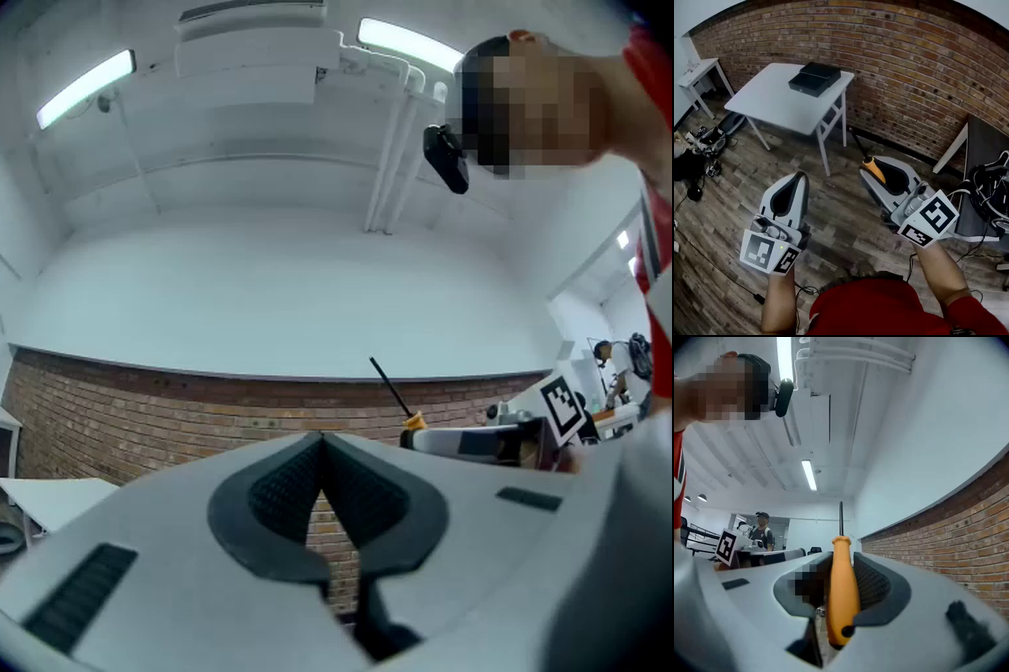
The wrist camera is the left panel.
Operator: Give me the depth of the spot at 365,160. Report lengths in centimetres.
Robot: 145.0 centimetres
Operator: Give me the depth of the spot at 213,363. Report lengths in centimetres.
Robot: 91.1 centimetres
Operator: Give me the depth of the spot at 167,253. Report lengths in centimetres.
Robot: 119.4 centimetres
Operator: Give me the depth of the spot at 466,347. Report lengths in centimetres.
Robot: 129.5 centimetres
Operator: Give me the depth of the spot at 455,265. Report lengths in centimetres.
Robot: 176.7 centimetres
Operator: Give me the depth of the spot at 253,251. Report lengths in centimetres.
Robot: 134.8 centimetres
